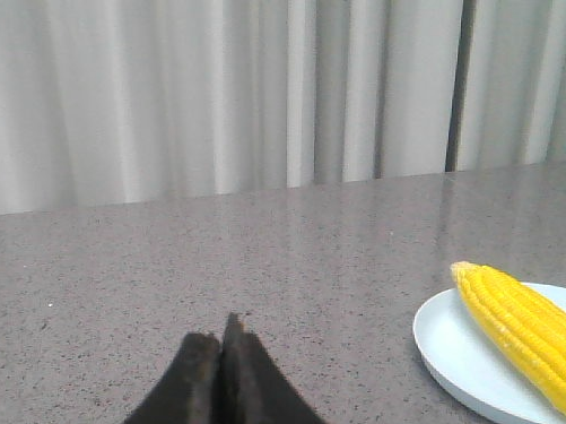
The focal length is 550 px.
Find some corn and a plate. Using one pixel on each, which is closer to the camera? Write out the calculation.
Corn: pixel (540, 338), depth ≈ 37.2 cm
Plate: pixel (464, 362), depth ≈ 41.1 cm
Depths: 37.2 < 41.1
Closer: corn
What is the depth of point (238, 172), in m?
0.81
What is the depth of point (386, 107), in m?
0.83
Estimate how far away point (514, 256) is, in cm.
57.6
